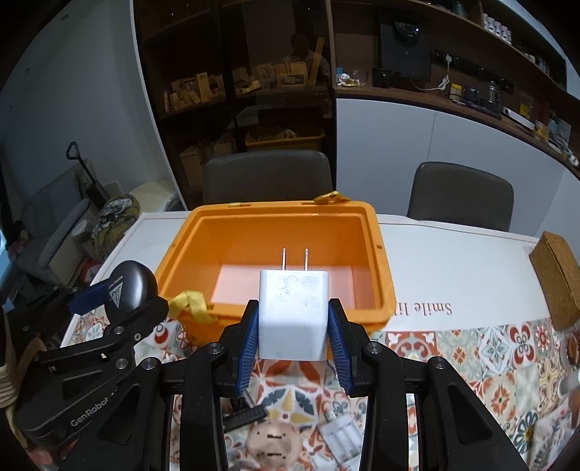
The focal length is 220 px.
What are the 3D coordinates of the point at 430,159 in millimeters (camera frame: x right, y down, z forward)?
(574, -377, 757)

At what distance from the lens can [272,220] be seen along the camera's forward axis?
0.346 metres

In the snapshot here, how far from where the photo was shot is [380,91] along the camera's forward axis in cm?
64.9

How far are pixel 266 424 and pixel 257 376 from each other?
0.086m

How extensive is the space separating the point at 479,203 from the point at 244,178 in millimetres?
679

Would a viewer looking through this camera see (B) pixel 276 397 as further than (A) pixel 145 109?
No

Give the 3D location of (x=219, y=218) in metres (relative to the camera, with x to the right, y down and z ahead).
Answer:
(-0.121, -0.051, 0.353)

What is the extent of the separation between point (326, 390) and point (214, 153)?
116.6 cm

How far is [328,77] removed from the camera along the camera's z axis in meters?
0.682

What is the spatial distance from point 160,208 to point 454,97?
5.874 ft

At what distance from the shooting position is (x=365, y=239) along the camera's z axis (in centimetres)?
28.9

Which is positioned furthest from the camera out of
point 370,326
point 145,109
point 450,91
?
point 145,109

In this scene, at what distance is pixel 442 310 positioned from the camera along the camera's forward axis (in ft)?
1.091

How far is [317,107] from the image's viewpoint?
3.566 ft

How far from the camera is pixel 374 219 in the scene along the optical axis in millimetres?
296

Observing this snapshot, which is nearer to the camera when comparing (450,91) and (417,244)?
(417,244)

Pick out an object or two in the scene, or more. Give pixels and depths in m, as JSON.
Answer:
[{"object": "white table", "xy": [453, 246], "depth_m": 0.431}, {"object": "pale foam floor", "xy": [237, 285], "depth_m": 0.405}, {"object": "patterned cloth", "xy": [471, 355], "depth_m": 0.261}, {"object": "orange box", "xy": [377, 268], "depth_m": 0.241}, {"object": "white battery holder", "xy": [343, 437], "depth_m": 0.215}, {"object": "white plug charger", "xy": [293, 315], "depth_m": 0.103}]

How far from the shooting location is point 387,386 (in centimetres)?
5.4
